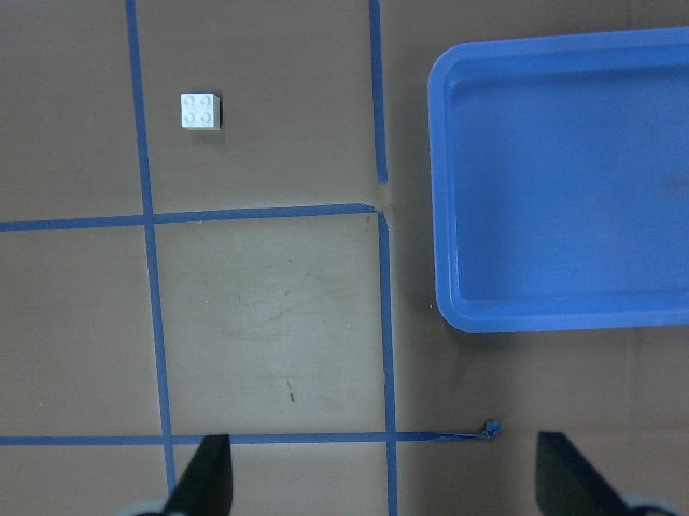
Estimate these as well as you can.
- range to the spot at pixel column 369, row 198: 497 millimetres
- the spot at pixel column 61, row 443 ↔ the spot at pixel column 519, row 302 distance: 514 millimetres
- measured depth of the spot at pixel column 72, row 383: 539 millimetres
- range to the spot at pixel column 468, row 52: 445 millimetres
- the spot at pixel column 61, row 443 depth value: 548 millimetres
